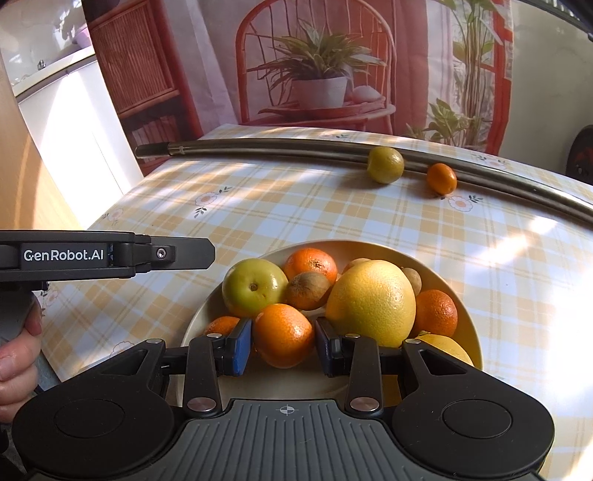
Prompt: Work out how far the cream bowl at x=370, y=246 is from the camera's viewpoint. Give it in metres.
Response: It's roughly 0.21 metres from the lens.

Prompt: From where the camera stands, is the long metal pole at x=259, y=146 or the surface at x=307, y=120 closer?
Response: It's the long metal pole at x=259, y=146.

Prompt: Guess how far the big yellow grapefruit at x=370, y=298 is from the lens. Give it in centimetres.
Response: Around 15 centimetres.

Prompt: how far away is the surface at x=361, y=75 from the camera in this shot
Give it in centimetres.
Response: It's roughly 58 centimetres from the lens.

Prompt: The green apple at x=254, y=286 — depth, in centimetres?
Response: Its depth is about 18 centimetres.

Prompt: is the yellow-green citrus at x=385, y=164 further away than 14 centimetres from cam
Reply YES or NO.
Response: YES.

